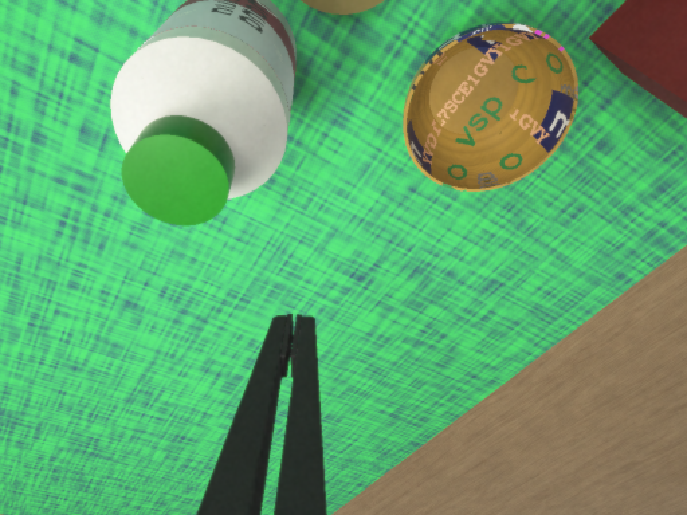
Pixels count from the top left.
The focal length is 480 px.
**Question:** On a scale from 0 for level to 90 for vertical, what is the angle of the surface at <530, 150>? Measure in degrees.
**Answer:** Approx. 71 degrees.

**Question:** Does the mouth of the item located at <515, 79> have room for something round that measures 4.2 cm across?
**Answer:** Yes.

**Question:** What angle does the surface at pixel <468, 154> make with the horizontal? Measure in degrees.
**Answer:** Approx. 54 degrees.

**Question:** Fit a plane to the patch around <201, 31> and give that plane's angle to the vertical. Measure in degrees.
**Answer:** Approx. 1 degree.

